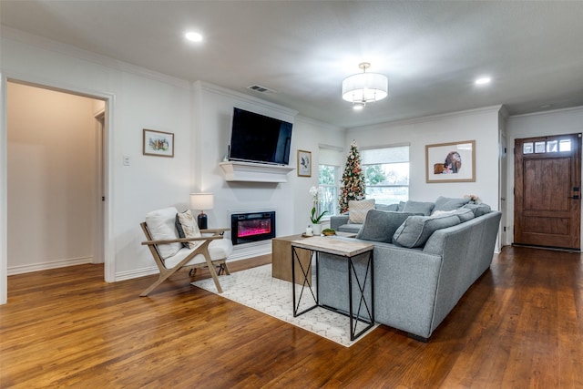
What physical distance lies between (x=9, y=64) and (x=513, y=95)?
6.37m

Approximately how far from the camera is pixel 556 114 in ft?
18.3

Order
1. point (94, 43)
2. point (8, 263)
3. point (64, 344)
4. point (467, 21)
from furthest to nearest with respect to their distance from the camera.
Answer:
point (8, 263)
point (94, 43)
point (467, 21)
point (64, 344)

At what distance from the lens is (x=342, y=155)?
7.32 meters

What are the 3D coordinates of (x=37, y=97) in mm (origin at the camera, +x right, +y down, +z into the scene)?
(-3428, -1305, 4105)

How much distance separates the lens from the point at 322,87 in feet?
14.3

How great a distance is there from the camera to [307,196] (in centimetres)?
630

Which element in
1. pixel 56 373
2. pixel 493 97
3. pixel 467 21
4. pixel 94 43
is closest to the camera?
pixel 56 373

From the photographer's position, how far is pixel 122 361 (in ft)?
6.38

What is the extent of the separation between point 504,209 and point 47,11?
737 centimetres

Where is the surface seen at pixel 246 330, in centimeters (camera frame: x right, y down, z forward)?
(-35, 106, 238)

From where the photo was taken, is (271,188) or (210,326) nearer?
(210,326)

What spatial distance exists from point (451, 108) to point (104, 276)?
6.03 meters

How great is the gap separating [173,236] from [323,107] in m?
3.49

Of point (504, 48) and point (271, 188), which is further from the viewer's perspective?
point (271, 188)

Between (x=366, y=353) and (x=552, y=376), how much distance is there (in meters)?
1.06

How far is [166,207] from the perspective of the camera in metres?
4.05

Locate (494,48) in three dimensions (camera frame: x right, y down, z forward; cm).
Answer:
(208, -150, 312)

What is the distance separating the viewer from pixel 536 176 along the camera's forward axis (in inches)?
228

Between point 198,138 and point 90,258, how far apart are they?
242cm

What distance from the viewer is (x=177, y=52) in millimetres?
3287

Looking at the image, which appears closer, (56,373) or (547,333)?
(56,373)

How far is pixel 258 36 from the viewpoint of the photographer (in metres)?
2.92
